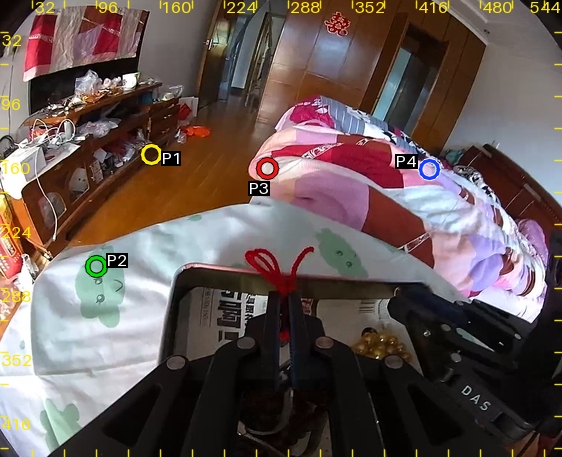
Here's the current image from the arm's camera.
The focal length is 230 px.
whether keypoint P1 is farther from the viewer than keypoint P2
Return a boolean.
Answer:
true
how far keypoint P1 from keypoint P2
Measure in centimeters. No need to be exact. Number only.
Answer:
151
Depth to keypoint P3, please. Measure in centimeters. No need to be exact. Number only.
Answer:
62
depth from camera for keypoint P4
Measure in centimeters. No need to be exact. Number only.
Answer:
63
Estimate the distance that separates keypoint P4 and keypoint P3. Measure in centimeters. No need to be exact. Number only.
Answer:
54
